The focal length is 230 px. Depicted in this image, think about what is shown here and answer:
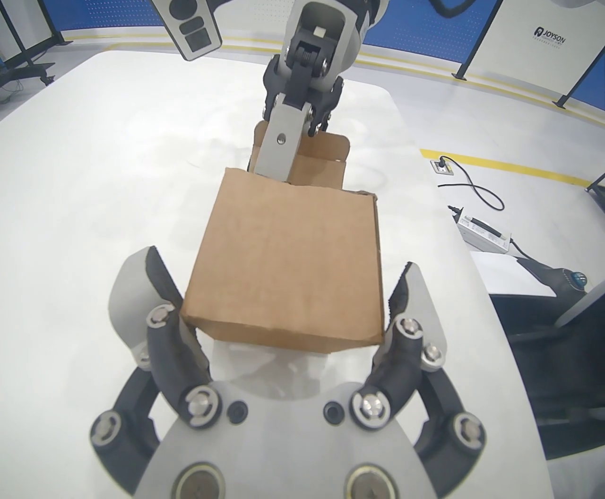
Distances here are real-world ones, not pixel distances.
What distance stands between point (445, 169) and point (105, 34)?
11.681 feet

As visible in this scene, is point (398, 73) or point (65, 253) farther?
point (398, 73)

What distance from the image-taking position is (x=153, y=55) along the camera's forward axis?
40.9cm

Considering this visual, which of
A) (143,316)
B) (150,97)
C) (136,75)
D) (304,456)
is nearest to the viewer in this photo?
(304,456)

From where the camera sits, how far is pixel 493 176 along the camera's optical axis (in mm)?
1357

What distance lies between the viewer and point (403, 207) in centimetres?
25.5

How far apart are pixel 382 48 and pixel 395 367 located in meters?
3.288

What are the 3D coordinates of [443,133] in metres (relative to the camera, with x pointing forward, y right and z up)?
(1.583, 1.121, 0.873)

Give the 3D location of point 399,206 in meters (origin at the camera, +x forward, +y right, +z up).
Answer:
(0.254, 0.125, 0.053)

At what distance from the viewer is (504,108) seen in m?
2.019

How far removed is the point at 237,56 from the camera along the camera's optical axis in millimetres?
2043

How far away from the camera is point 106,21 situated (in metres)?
2.038

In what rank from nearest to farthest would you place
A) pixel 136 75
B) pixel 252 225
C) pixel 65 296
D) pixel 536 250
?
pixel 252 225 → pixel 65 296 → pixel 136 75 → pixel 536 250

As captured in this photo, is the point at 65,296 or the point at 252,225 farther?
the point at 65,296

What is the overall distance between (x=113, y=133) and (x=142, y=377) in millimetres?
317

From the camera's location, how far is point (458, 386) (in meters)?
0.154

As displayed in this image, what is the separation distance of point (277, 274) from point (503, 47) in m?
3.826

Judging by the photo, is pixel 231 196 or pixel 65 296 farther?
pixel 65 296

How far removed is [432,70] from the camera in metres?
2.363

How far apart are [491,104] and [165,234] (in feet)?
10.273

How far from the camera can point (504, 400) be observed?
0.151 m

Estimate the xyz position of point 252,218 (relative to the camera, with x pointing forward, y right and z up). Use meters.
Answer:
(0.110, -0.018, 0.017)

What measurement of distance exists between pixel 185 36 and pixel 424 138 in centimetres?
182.3
